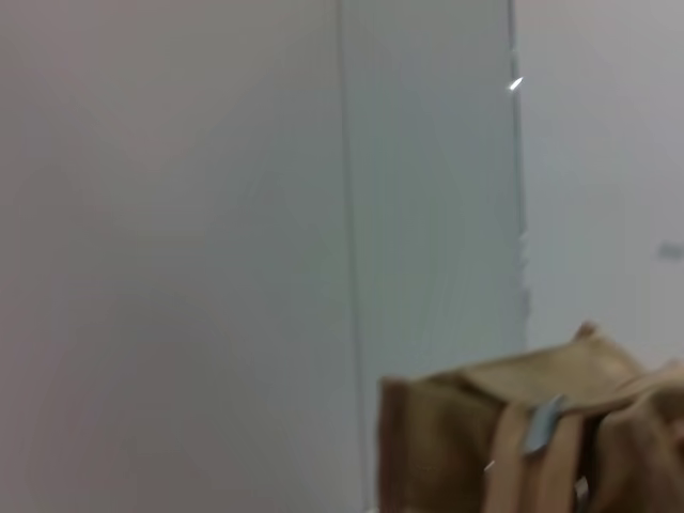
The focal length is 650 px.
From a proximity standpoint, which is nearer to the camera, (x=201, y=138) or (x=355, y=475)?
(x=201, y=138)

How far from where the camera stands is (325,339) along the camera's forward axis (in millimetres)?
680

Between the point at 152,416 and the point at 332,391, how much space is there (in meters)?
0.210

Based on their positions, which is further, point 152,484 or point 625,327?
point 625,327

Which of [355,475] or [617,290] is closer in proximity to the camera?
[355,475]

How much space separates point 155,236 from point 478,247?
495 mm

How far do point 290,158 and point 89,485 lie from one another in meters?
0.342

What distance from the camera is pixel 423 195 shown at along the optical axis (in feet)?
2.654

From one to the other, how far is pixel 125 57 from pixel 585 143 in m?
0.656

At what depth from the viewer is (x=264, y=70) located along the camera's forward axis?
630 millimetres

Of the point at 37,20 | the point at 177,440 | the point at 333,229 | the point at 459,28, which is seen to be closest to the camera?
the point at 37,20

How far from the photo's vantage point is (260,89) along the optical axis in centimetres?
62.4

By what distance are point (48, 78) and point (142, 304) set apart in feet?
0.604

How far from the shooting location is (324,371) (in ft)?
2.223

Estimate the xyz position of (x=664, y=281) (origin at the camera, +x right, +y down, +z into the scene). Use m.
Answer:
(0.433, 0.029, 0.866)

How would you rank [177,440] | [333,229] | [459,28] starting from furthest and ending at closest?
[459,28], [333,229], [177,440]

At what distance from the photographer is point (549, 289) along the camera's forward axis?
96.1 cm

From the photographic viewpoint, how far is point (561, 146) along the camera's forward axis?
946mm

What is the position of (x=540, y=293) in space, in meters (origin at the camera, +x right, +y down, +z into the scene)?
(0.305, 0.051, 0.970)

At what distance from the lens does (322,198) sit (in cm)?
67.9

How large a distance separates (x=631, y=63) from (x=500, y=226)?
274mm

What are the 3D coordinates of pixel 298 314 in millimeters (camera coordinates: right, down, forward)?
(-36, 56, 653)

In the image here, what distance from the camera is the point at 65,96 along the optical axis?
0.489 metres
